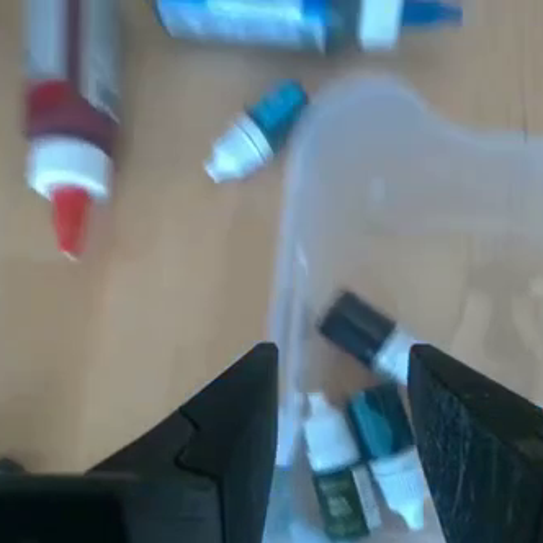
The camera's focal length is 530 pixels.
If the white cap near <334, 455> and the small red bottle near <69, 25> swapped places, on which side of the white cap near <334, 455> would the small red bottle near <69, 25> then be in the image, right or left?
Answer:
right
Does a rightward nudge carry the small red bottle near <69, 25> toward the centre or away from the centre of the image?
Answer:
toward the centre
